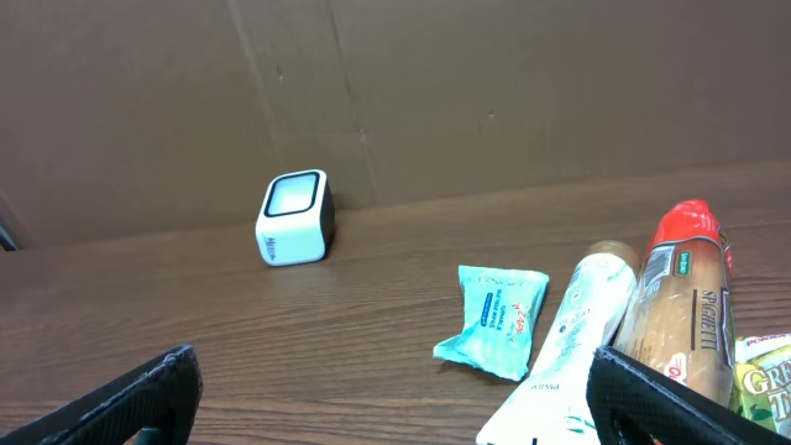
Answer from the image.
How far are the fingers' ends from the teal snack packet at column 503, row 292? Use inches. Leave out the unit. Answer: 10.8
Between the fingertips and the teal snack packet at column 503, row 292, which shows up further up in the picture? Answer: The teal snack packet at column 503, row 292.
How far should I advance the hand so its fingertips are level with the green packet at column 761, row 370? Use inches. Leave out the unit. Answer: 3.9
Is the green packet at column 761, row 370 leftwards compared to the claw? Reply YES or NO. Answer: NO.
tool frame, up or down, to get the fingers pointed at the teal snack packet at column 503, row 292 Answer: down
